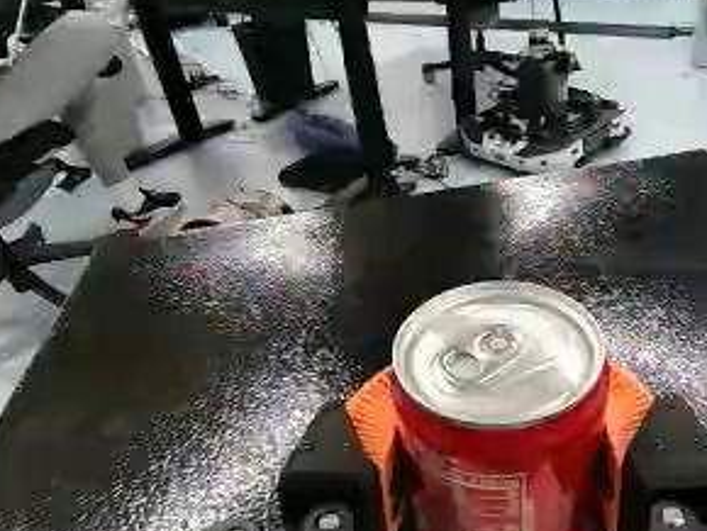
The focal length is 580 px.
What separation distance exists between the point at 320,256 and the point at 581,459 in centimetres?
27.5

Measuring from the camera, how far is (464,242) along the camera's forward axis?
1.246ft

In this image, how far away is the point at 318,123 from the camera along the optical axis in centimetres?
311.3

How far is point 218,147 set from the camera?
3017mm

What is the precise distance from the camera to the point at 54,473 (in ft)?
0.926

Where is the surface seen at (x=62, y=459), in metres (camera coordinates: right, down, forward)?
(-0.122, 0.084, 0.289)

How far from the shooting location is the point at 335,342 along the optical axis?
0.319 m

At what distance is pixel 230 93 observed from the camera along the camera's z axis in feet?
12.261

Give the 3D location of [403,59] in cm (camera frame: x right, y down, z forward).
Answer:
(33.8, -134.7, 387.5)

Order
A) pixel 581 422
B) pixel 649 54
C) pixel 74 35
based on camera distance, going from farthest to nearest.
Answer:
pixel 649 54
pixel 74 35
pixel 581 422

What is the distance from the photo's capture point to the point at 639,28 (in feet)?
12.264

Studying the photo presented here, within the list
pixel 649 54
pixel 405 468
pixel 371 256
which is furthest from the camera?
pixel 649 54

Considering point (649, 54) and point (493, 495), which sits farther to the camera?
point (649, 54)

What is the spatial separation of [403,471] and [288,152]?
275.8 centimetres

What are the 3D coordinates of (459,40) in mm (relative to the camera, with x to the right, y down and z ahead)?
(443, -945, 2423)

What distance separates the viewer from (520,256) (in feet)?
1.162

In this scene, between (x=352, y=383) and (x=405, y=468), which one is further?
(x=352, y=383)

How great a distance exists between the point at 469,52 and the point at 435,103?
0.649 meters

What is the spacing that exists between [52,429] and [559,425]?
0.257 metres

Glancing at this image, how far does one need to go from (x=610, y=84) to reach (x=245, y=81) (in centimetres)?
224.8

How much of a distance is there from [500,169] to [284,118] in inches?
55.04

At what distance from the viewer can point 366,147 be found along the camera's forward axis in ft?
7.376

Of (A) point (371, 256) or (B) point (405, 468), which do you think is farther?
(A) point (371, 256)
